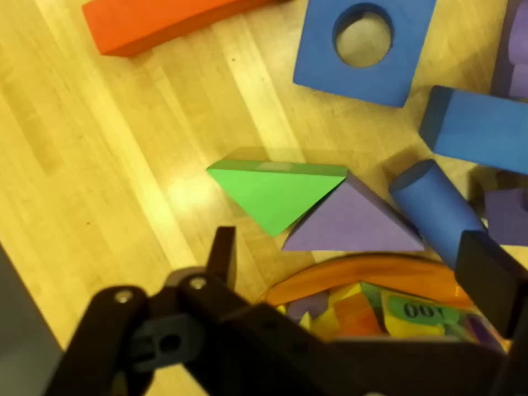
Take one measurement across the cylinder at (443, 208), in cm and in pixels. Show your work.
Physical size: about 3.5 cm
Edges: (417, 229), (461, 195)
Size in pixels = sqrt((461 - 417)^2 + (229 - 195)^2) = 56 px
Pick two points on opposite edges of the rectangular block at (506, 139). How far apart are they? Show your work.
Physical size: about 3.8 cm
Edges: (500, 169), (516, 101)
Size in pixels = sqrt((516 - 500)^2 + (169 - 101)^2) = 70 px
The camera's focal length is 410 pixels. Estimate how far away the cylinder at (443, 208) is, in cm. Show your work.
Distance from the camera = focal length * physical size / size in pixels = 410 * 3.5 / 56 = 25.6 cm
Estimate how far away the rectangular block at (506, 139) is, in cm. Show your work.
Distance from the camera = focal length * physical size / size in pixels = 410 * 3.8 / 70 = 22.3 cm
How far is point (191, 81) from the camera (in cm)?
32.2
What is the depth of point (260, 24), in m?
0.30
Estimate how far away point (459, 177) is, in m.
0.30
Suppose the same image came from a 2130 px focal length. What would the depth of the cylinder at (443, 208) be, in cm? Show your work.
Distance from the camera = focal length * physical size / size in pixels = 2130 * 3.5 / 56 = 133.1 cm
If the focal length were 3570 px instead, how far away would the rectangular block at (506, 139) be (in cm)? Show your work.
Distance from the camera = focal length * physical size / size in pixels = 3570 * 3.8 / 70 = 193.8 cm
